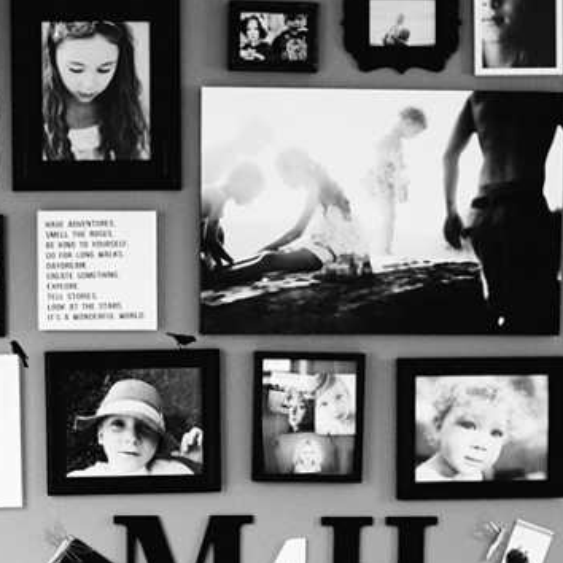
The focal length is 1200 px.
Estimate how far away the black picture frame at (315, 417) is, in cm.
297.1
